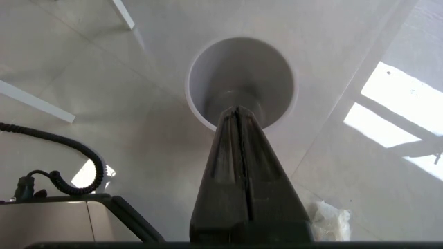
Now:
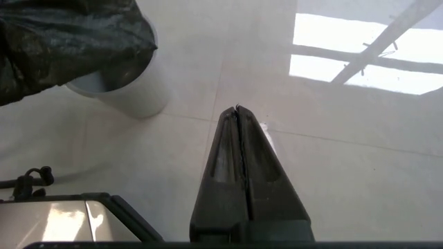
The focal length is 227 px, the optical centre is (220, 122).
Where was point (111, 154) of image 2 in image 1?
[196, 169]
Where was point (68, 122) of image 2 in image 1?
[166, 122]
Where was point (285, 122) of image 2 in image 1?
[376, 200]
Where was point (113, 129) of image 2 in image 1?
[204, 145]
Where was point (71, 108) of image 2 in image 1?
[172, 110]
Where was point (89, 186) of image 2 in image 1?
[168, 191]
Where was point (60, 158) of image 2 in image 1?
[150, 154]
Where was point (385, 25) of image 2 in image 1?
out of view
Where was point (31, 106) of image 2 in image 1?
[138, 97]
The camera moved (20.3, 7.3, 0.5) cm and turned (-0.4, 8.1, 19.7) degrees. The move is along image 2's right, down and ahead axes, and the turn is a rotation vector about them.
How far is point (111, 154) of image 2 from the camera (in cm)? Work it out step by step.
Same point in image 1: (196, 169)
Lens distortion: small
Corrected for the turn = (196, 169) rotated by (0.4, -8.1, -19.7) degrees = (181, 179)
Shift in x = 181 - 111 = 70 px
Pixels from centre = 181 - 220 = -39 px
Depth = (focal length * move right - pixels from centre * move ahead) / shift = (227 * 20.3 - (-39) * 0.5) / 70 = (4608.1 - (-19.5)) / 70 = 4627.6 / 70 = 66.1 cm
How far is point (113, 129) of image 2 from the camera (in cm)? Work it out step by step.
Same point in image 1: (204, 145)
Lens distortion: small
Corrected for the turn = (204, 145) rotated by (0.4, -8.1, -19.7) degrees = (181, 153)
Shift in x = 181 - 113 = 68 px
Pixels from centre = 181 - 220 = -39 px
Depth = (focal length * move right - pixels from centre * move ahead) / shift = (227 * 20.3 - (-39) * 0.5) / 68 = (4608.1 - (-19.5)) / 68 = 4627.6 / 68 = 68.1 cm
